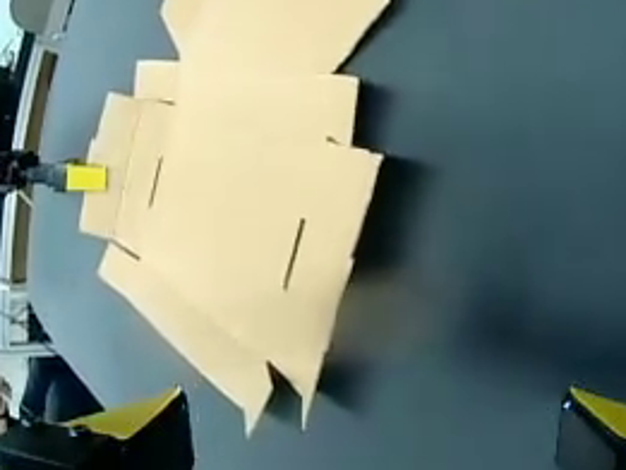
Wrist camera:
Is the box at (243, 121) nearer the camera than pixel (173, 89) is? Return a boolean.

True

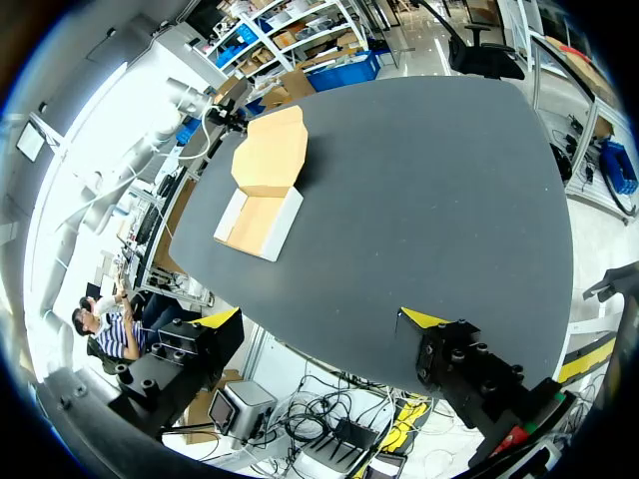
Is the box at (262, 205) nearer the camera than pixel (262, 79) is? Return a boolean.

True

